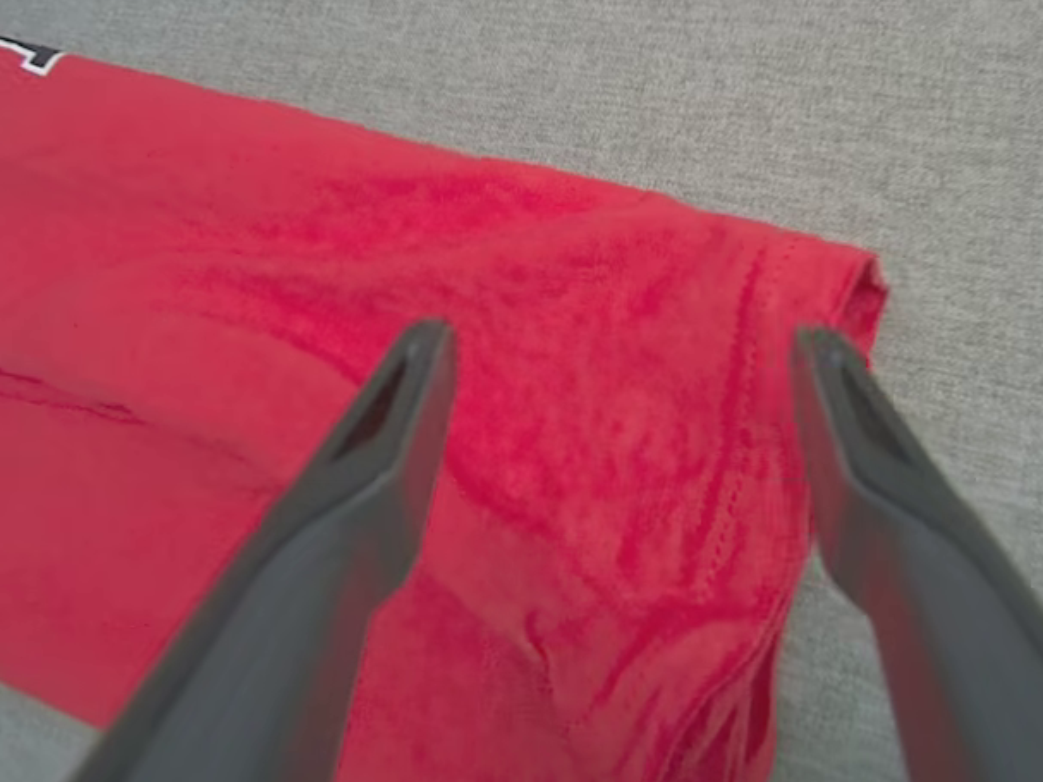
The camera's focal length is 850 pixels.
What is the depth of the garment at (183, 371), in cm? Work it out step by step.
True size ≈ 14.6 cm
Opposite edges: (86, 719), (259, 102)
Apparent size = sqrt((259 - 86)^2 + (719 - 102)^2) = 641 px
Depth = focal length * true size / apparent size = 850 * 14.6 / 641 = 19.4 cm
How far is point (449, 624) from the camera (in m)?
0.166
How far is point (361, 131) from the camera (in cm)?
20.3
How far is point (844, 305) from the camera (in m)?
0.151
